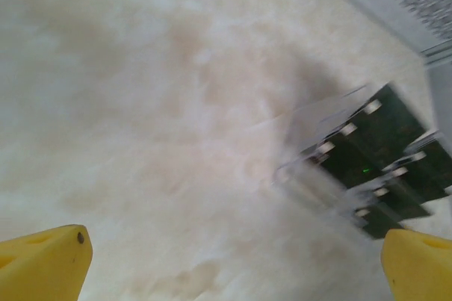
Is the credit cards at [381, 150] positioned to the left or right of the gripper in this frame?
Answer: right
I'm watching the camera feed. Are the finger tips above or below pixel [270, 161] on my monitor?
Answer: below
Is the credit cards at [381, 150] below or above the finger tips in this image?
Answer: above
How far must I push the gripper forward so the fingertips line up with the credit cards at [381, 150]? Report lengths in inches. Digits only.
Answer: 7.9
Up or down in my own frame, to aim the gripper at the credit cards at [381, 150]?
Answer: down
